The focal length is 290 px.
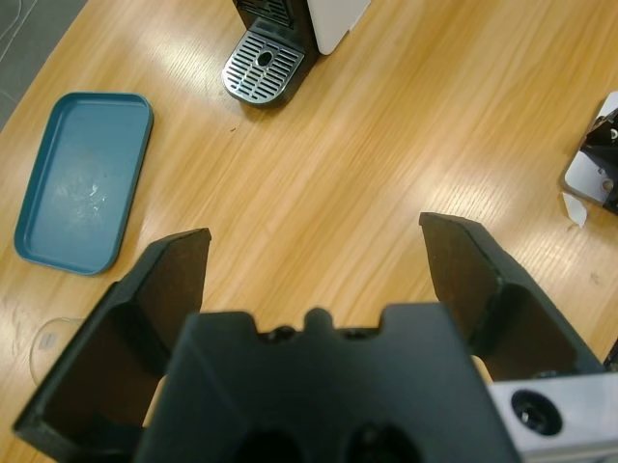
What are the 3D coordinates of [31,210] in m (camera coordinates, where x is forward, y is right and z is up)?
(0.383, -0.388, 0.054)

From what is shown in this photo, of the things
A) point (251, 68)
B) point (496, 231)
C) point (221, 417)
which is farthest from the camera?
point (251, 68)

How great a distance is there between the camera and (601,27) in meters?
0.28

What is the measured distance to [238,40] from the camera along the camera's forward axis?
0.36 m

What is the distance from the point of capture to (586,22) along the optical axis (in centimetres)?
28.3

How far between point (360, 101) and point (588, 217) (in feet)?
0.82

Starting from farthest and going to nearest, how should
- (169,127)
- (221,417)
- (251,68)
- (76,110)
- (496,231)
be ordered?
(76,110), (169,127), (251,68), (496,231), (221,417)

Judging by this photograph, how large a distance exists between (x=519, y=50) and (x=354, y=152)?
0.653ft

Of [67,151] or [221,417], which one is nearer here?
[221,417]

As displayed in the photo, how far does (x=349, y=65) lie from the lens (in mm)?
328

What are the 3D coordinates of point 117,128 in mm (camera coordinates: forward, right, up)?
(377, -262, 161)

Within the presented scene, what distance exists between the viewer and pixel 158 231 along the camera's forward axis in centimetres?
34.7

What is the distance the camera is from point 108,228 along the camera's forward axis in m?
0.36

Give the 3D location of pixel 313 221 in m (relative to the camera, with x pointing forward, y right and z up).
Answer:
(0.312, -0.002, 0.031)

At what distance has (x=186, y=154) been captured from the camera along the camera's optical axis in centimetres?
35.4

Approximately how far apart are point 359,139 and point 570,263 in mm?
235

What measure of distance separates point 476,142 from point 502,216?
0.08 m

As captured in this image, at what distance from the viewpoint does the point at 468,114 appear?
0.29 m

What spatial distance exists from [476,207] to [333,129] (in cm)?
17.1

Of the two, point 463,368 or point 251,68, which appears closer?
point 463,368

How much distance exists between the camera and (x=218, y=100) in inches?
14.00

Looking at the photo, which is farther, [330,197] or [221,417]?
[330,197]

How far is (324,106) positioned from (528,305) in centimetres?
31.5
